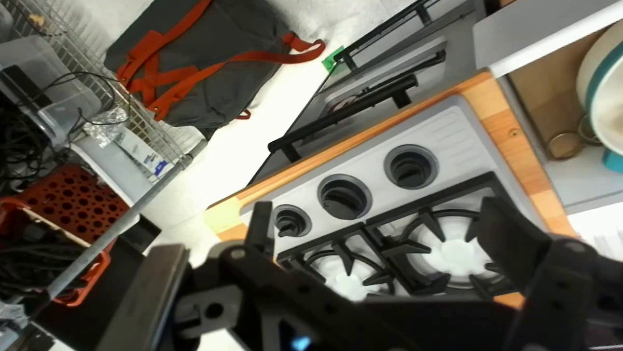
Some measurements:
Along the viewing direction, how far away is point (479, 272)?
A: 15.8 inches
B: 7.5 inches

A

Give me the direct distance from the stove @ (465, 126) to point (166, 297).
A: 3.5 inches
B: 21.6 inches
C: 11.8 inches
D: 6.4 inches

C

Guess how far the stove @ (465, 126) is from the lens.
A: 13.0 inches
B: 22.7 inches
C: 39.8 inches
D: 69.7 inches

A

